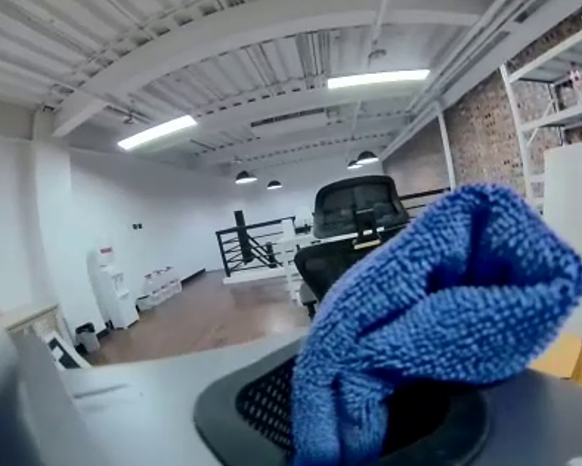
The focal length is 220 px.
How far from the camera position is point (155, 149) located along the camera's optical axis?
12.040ft

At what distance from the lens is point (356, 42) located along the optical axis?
1959 mm

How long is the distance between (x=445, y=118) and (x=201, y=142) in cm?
452.6

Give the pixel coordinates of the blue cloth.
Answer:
(445, 286)

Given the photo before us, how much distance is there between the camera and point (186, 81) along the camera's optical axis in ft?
7.888

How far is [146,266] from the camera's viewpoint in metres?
3.697

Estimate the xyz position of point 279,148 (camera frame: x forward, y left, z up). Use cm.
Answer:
(431.7, 26.2, 167.1)

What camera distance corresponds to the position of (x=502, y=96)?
147.9cm

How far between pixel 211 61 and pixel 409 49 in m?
2.353

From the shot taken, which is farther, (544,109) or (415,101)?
(415,101)

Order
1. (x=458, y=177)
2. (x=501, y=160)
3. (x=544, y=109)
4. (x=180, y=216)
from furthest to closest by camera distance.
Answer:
(x=180, y=216)
(x=458, y=177)
(x=501, y=160)
(x=544, y=109)

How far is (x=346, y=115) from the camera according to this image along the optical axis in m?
3.655

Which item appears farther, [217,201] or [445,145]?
[217,201]

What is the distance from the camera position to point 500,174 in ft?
6.243

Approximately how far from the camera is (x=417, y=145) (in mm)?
3844

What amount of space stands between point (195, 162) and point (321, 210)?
489.1cm

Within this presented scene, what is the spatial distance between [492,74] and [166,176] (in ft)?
18.145

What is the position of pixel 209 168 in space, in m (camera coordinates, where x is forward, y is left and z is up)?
(4.947, 1.866, 1.398)
